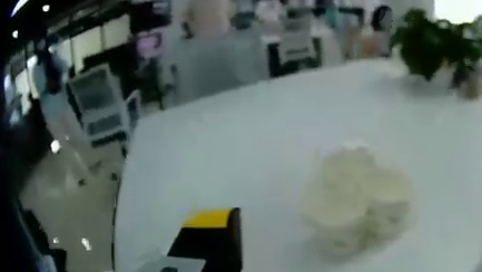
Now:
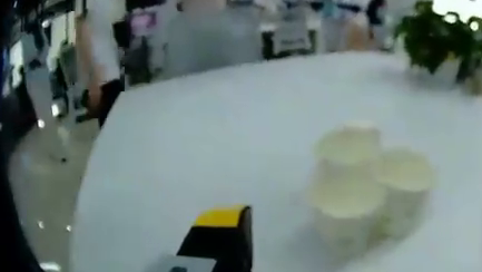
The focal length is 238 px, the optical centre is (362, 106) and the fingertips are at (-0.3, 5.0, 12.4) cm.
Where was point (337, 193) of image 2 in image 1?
[327, 204]
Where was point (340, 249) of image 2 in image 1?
[334, 250]
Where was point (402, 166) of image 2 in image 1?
[385, 181]
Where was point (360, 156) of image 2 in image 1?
[347, 173]
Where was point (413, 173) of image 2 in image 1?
[393, 188]
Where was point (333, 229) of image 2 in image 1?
[325, 233]
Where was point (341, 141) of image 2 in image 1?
[331, 160]
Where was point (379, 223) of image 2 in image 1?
[367, 228]
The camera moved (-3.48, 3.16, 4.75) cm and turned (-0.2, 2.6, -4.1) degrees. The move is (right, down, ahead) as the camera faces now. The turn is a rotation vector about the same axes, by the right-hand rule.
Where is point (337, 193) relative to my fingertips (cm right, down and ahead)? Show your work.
Match in image 1: (327, 204)
Lens distortion: too large to triangulate
Estimated depth: about 20.3 cm
Right of the camera: about -2.2 cm
Down from the camera: about 7.8 cm
From the fingertips = (right, down, depth) - fingertips = (-2.2, 7.8, 20.3) - (-0.3, 5.0, 12.4) = (-1.9, 2.8, 7.9) cm
Would the fingertips close on that exact spot? no
